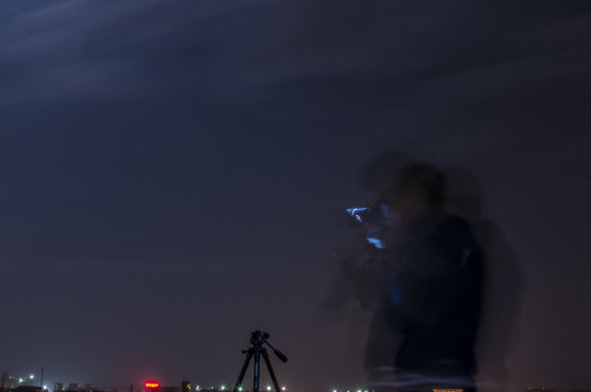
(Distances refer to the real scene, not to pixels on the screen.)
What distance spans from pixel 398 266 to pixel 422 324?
0.38 m

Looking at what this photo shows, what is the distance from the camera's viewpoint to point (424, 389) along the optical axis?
4.91 metres

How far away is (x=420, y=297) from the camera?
4.91 m

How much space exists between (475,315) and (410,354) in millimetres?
499

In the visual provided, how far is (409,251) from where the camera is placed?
4967mm

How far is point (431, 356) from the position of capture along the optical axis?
493 centimetres

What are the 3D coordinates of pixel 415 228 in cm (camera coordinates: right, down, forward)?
(76, 21, 496)

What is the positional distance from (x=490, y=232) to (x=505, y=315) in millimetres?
562

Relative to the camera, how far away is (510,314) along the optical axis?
17.2ft

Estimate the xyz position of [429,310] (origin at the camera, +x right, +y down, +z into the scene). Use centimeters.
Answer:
(84, 72, 491)

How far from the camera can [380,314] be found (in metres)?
5.14

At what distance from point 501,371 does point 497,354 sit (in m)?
0.12

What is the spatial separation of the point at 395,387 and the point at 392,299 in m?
0.55

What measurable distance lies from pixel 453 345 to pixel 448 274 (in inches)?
17.9

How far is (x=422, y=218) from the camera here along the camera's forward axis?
16.3 ft

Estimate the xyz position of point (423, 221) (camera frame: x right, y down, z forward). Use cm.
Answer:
(81, 16, 497)

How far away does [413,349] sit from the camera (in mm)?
4948

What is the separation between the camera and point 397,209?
5103 mm
